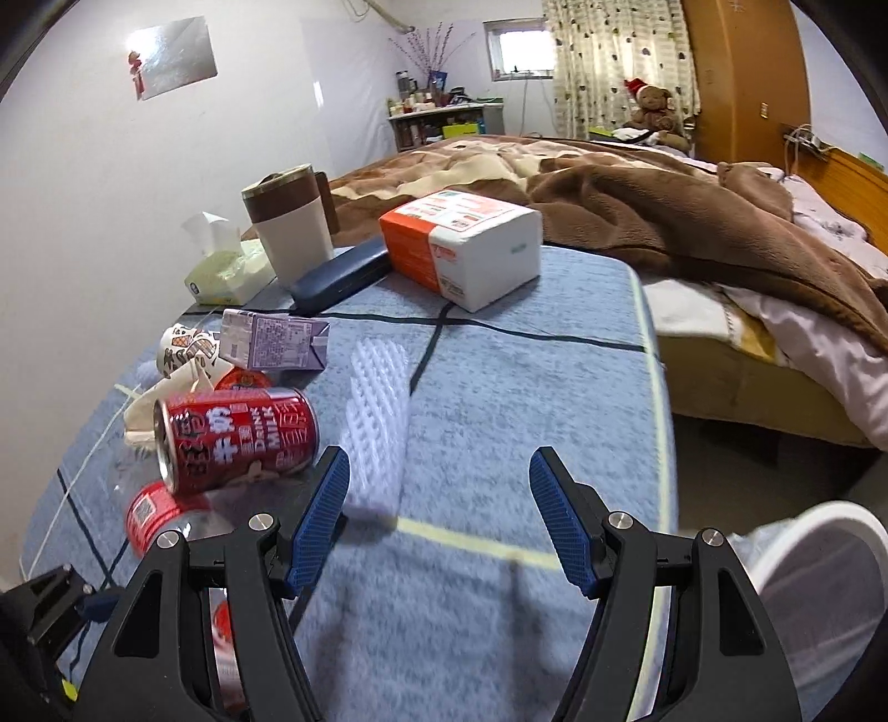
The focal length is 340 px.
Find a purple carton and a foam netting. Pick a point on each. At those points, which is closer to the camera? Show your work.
Purple carton: at (272, 342), depth ~ 20.7 cm
Foam netting: at (378, 411), depth ~ 17.8 cm
Compare the depths: 17.8 < 20.7
Answer: foam netting
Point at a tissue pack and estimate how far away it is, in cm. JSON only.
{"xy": [461, 245], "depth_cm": 23.2}
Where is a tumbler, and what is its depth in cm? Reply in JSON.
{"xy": [292, 228], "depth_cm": 32.0}
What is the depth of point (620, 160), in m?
0.649
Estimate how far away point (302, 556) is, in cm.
7.0
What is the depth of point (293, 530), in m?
0.072
